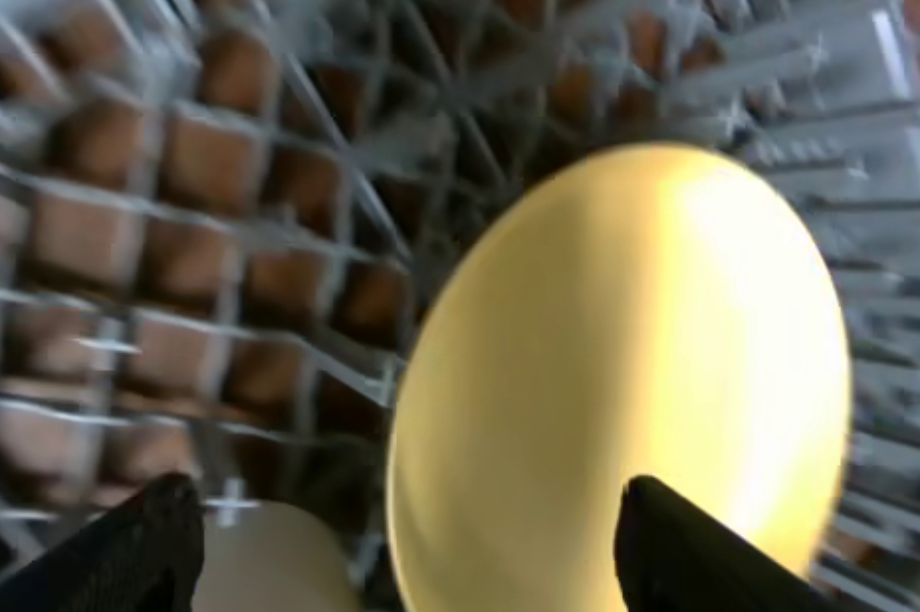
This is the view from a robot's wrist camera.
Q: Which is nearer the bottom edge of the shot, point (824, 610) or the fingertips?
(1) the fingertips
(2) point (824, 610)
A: (2) point (824, 610)
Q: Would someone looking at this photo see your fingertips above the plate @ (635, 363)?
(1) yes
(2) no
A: (2) no
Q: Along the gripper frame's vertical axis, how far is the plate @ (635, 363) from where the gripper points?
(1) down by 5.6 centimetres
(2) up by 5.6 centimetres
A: (1) down by 5.6 centimetres
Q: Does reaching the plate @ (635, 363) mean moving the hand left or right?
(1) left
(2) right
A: (2) right
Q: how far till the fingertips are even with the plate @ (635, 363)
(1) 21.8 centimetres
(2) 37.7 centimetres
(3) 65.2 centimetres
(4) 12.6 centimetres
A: (4) 12.6 centimetres
